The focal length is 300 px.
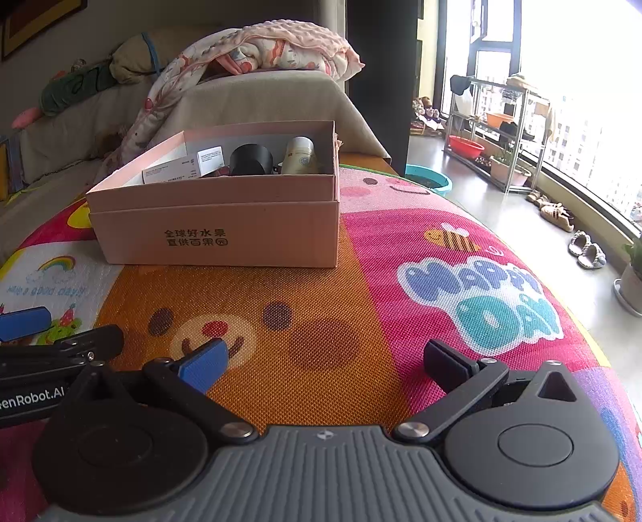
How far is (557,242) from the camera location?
1299 millimetres

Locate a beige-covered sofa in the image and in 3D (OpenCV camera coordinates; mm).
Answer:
(257,100), at (-104, -264, 401)

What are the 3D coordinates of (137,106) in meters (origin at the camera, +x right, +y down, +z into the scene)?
(-0.692, -0.610, 0.817)

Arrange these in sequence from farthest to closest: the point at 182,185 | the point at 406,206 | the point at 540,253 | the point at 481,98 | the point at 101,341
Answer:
the point at 481,98
the point at 540,253
the point at 406,206
the point at 182,185
the point at 101,341

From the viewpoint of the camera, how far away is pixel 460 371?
3.85 inches

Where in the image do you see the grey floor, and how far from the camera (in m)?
(502, 217), 1.492 m

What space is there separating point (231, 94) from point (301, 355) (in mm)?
418

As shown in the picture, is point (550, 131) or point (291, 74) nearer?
point (291, 74)

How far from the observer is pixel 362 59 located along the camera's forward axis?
795 mm

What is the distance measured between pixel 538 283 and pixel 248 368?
9.44 inches

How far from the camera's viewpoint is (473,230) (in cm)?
26.1

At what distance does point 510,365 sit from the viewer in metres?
0.138

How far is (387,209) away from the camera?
280mm

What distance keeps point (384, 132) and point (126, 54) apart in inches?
39.57

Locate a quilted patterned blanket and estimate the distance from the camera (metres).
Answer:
(281, 44), 0.401 metres

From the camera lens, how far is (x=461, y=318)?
16.9cm

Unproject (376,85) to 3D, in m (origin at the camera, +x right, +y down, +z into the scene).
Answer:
(0.175, -0.630, 0.864)

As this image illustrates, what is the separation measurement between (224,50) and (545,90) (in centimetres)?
209.4

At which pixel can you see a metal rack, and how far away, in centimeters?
[517, 137], 151.9 centimeters

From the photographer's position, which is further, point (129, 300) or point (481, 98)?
point (481, 98)

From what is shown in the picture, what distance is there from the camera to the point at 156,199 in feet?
0.582
